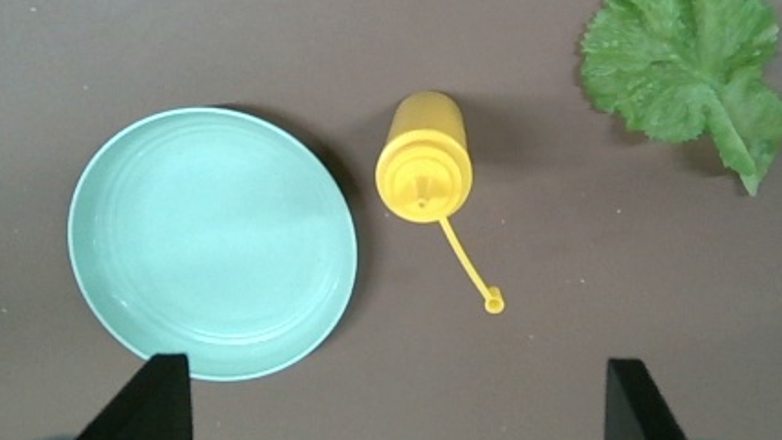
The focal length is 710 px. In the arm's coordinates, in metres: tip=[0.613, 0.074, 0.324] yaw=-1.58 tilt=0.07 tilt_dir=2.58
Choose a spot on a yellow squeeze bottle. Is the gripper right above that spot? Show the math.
Yellow squeeze bottle: pixel (423, 164)
Going straight down, the gripper lands at: (438, 178)
Gap right in the image ≈ -0.006 m
Gap up in the image ≈ 0.007 m
Image right, in the arm's axes = (cos(yaw), sin(yaw)) = (cos(-1.58), sin(-1.58)) = (-0.009, -1.000)
Image up, in the arm's axes = (-sin(yaw), cos(yaw)) = (1.000, -0.009)
Move = gap right × image right + gap up × image up = -0.006 × (-0.009, -1.000) + 0.007 × (1.000, -0.009) = (0.007, 0.006) m
Target = tip + move = (0.613, 0.074) + (0.007, 0.006) = (0.620, 0.080) m
Distance to move = √(0.007² + 0.006²) = 0.009 m
Lined up (within 0.02 m)? 0.009 < 0.02, so yes
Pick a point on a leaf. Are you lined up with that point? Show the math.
Leaf: pixel (680, 41)
Going straight down, the gripper lands at: (438, 178)
Gap right in the image ≈ 0.153 m
Gap up in the image ≈ 0.053 m
Image right, in the arm's axes = (cos(yaw), sin(yaw)) = (cos(-1.58), sin(-1.58)) = (-0.009, -1.000)
Image up, in the arm's axes = (-sin(yaw), cos(yaw)) = (1.000, -0.009)
Move = gap right × image right + gap up × image up = 0.153 × (-0.009, -1.000) + 0.053 × (1.000, -0.009) = (0.052, -0.153) m
Target = tip + move = (0.613, 0.074) + (0.052, -0.153) = (0.665, -0.079) m
Distance to move = √(0.052² + (-0.153)²) = 0.162 m
Lined up (within 0.02 m)? 0.162 ≥ 0.02, so no
